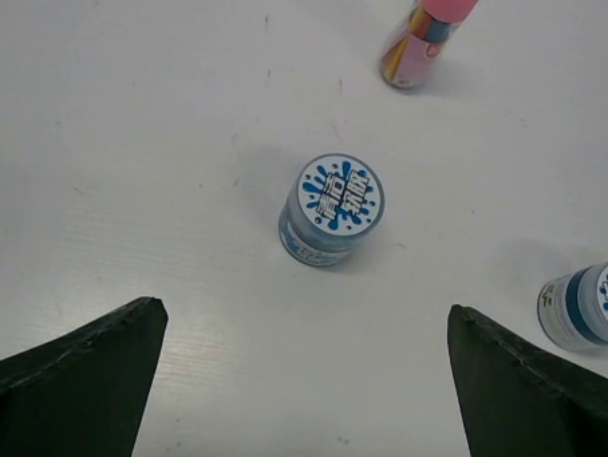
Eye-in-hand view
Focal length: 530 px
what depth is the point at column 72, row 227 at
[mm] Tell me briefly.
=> It's roughly 385 mm from the lens.
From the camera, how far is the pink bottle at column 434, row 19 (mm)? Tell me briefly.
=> Somewhere near 397 mm.
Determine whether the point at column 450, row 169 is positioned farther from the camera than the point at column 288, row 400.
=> yes
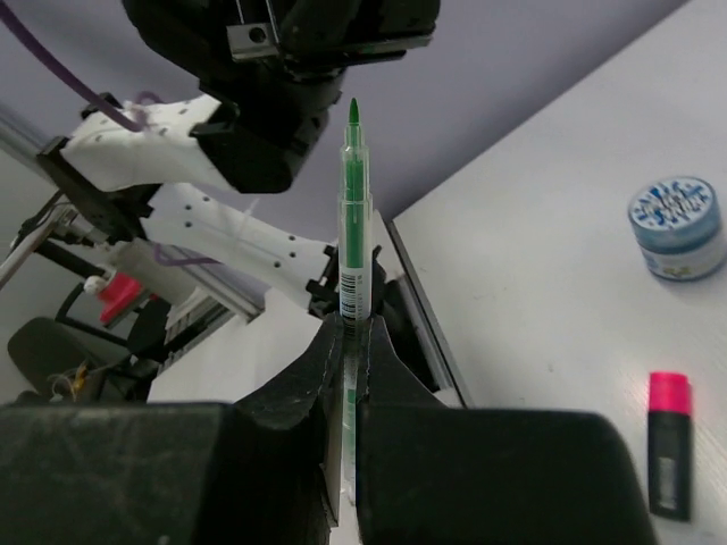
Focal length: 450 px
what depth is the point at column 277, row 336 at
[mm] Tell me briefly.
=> It's roughly 737 mm from the lens.
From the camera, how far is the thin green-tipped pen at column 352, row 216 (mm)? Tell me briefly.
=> Somewhere near 118 mm.
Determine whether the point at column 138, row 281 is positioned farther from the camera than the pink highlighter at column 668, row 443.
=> yes
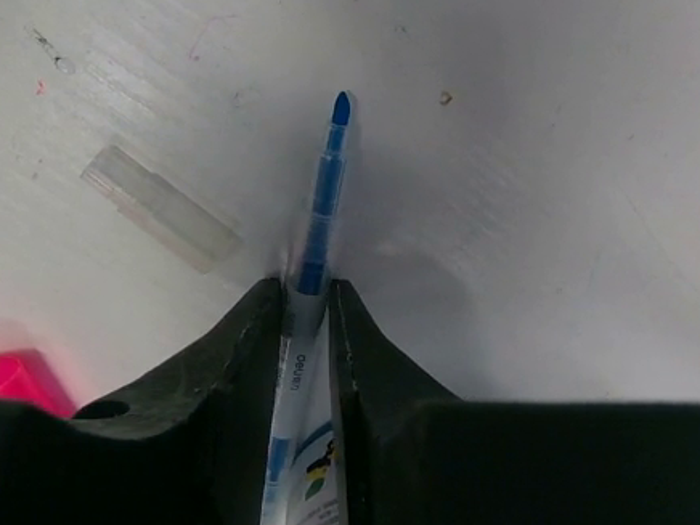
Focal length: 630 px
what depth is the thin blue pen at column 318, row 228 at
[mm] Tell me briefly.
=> It's roughly 139 mm from the lens.
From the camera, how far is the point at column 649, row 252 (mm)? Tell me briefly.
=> Somewhere near 148 mm.
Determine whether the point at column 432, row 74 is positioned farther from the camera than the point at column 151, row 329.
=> no
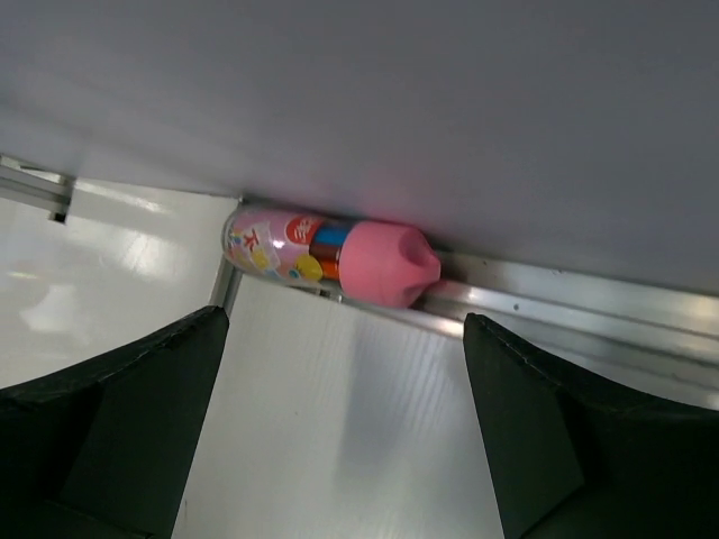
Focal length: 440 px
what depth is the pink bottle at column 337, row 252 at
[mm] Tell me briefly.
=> It's roughly 222 mm from the lens.
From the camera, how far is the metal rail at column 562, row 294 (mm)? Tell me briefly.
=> Somewhere near 195 mm.
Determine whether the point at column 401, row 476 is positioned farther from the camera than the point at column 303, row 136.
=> yes
